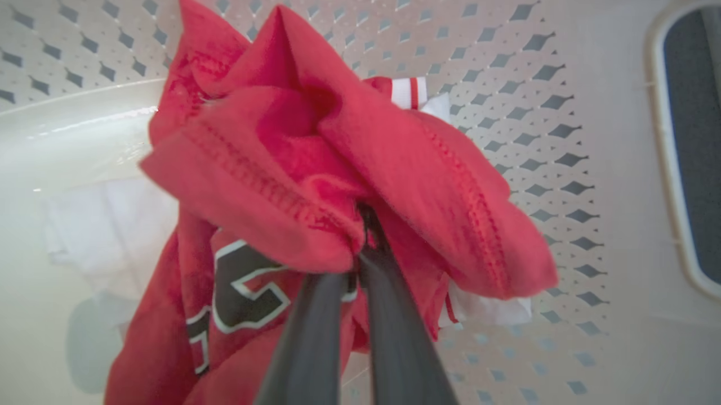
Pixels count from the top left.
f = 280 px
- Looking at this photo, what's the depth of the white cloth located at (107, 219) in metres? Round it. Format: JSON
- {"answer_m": 0.13}
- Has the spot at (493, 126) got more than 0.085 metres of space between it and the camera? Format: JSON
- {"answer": true}
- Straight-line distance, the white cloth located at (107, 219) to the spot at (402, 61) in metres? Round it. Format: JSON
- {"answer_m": 0.16}
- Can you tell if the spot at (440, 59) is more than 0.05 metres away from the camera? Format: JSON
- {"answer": true}
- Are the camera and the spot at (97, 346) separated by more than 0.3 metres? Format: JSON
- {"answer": false}
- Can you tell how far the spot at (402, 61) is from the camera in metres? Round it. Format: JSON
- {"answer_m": 0.13}
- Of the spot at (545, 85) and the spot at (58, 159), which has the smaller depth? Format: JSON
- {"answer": "spot at (545, 85)"}
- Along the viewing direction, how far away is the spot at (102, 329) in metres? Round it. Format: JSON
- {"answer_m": 0.13}
